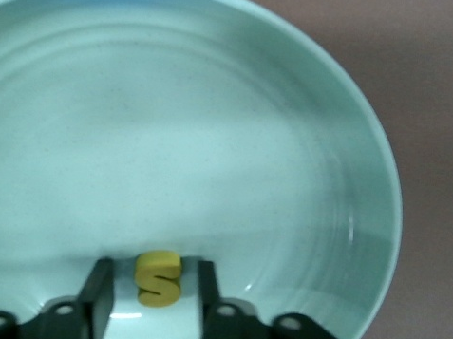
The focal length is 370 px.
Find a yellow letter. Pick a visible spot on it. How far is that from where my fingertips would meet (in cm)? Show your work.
Where the fingertips would meet: pixel (156, 283), depth ≈ 16.4 cm
Yellow letter: pixel (158, 269), depth ≈ 15.0 cm
Ahead = object depth - fingertip depth = 15.0 - 16.4 = -1.4 cm
Right of the fingertips ≈ 0.1 cm
Down from the fingertips ≈ -1.1 cm
Total distance = √(ahead² + right² + down²) = √((-1.4)² + 0.1² + (-1.1)²) = 1.8 cm
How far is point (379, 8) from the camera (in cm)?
12.9
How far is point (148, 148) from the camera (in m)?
0.14
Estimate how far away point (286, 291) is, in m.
0.16
